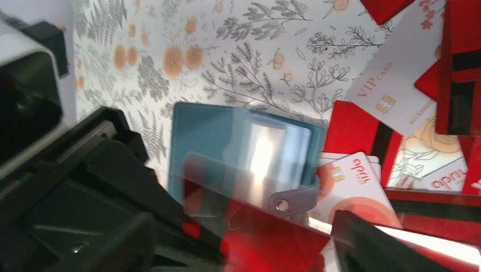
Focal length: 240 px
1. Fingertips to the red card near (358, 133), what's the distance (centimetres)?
The gap is 13.8 centimetres.
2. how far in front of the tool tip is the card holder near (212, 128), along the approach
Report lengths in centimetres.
14.7 centimetres more.
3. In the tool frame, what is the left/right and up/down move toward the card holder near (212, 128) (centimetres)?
The gripper should go 3.4 centimetres to the left and 2.3 centimetres down.
